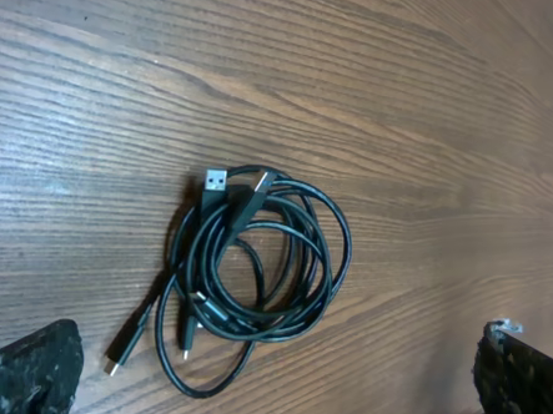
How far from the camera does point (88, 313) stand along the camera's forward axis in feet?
0.731

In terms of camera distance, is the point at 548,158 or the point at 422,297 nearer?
the point at 422,297

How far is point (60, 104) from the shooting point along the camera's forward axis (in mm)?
206

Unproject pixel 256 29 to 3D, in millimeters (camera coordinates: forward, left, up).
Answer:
(281, 14, 124)

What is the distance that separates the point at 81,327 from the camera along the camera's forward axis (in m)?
0.221

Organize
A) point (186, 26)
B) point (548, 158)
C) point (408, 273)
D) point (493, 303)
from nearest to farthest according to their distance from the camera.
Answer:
point (186, 26), point (408, 273), point (493, 303), point (548, 158)

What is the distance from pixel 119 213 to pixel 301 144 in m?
0.148

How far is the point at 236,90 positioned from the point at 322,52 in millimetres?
93

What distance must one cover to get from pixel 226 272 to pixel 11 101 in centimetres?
15.8

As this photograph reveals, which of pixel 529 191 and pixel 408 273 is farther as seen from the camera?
pixel 529 191

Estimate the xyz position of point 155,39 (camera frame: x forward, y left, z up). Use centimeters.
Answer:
(23.5, 7.0, 9.8)

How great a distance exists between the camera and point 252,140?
285 millimetres

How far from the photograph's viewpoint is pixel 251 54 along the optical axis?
27.9 centimetres

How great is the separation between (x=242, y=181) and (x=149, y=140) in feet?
0.233

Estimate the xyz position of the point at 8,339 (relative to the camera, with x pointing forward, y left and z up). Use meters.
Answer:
(0.199, 0.131, -0.065)

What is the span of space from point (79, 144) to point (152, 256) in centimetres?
7.6

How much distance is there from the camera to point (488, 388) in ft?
0.290

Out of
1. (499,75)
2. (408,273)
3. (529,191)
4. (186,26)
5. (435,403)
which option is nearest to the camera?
(186,26)

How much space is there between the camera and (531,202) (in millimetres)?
659

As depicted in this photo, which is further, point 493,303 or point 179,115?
point 493,303

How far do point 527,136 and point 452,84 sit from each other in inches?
9.98

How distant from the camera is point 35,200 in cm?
20.2

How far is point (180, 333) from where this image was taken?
0.853ft
